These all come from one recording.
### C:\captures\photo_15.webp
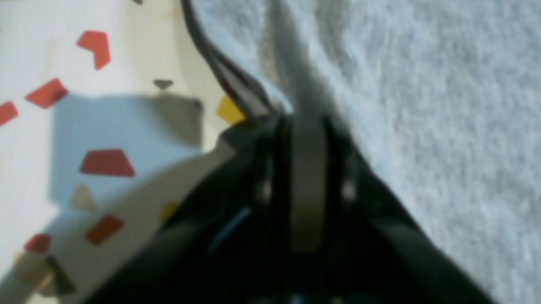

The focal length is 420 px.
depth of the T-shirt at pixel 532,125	125mm
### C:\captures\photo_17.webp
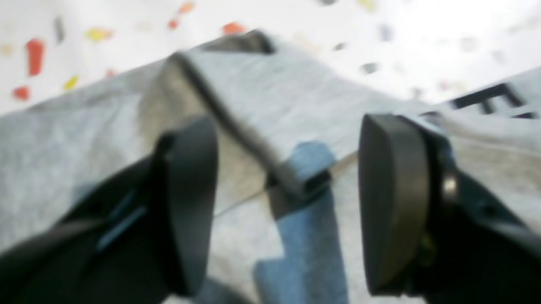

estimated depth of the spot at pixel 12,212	193mm
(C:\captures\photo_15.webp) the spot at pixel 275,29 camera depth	135mm
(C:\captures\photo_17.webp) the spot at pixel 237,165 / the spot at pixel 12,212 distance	102mm
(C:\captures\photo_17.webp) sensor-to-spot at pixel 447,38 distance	225mm
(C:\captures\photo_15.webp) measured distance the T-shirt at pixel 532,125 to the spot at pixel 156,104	115mm
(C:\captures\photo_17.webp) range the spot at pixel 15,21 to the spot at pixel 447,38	221mm
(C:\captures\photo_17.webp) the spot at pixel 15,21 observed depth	222mm
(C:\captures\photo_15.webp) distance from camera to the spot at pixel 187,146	126mm
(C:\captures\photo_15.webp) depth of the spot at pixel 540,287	112mm
